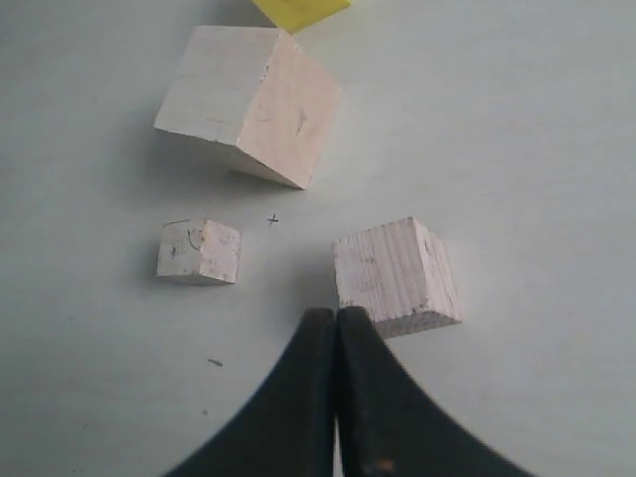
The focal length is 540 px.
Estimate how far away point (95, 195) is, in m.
0.51
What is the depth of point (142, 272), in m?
0.44
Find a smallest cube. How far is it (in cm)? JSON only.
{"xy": [200, 248], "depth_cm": 36.6}
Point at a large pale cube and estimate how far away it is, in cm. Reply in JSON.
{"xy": [392, 270], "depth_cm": 28.0}
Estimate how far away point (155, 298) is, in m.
0.43
